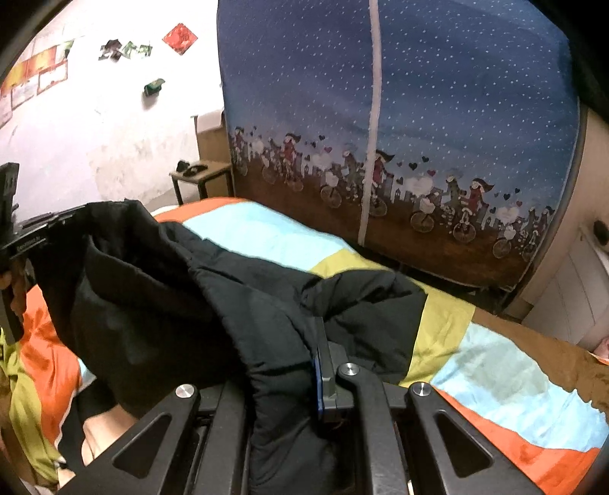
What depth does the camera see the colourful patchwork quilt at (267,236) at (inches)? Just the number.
20.2

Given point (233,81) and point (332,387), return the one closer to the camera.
point (332,387)

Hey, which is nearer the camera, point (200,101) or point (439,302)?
point (439,302)

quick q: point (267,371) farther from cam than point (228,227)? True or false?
false

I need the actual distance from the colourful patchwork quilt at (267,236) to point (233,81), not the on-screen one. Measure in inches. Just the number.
34.9

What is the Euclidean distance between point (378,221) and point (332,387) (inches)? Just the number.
34.5

